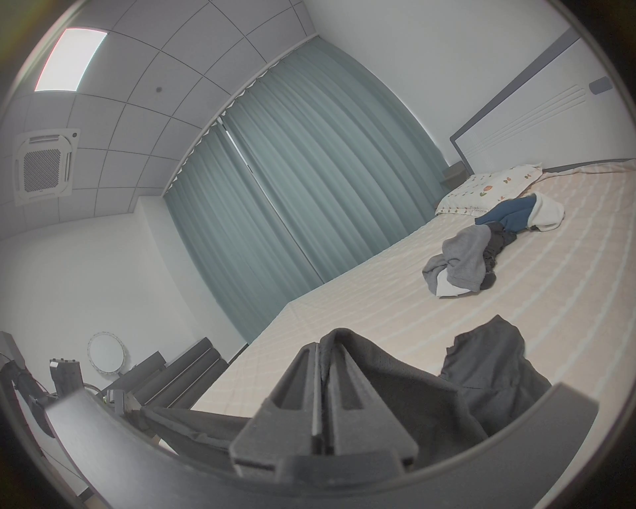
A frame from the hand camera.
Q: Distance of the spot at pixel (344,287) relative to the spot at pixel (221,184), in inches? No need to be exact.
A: 77 inches.
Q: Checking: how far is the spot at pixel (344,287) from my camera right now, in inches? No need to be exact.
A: 41 inches.
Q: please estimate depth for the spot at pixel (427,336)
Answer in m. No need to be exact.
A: 0.33 meters.
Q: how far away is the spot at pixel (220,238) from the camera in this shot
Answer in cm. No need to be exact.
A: 208 centimeters.
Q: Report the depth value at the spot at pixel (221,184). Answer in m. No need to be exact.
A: 1.90 meters.
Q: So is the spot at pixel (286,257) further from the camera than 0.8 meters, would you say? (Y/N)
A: Y.
